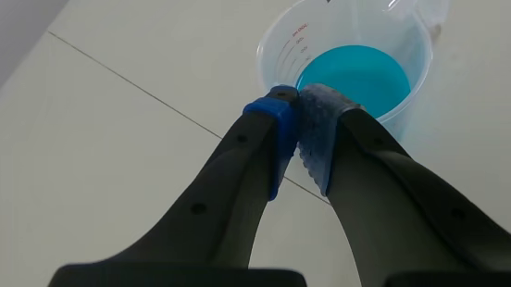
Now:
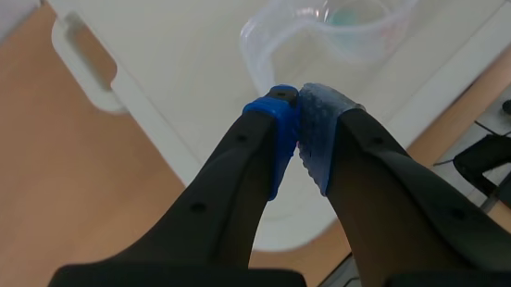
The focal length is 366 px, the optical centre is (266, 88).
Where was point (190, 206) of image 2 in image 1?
on the gripper
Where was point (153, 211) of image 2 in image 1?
out of view
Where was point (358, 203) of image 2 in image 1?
on the gripper
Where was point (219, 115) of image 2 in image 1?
out of view
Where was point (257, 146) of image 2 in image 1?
on the gripper
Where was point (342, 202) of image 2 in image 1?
on the gripper
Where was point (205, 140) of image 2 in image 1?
out of view
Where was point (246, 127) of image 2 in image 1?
on the gripper
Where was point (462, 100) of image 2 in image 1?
out of view
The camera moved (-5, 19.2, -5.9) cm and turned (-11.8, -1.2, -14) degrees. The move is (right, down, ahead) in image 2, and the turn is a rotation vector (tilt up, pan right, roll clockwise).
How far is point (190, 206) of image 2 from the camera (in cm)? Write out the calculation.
Match in image 1: it moves with the camera, so can't triangulate
Estimated depth: about 7.0 cm
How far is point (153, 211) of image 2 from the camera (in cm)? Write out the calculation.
Match in image 1: out of view, so can't triangulate
Estimated depth: about 52.7 cm
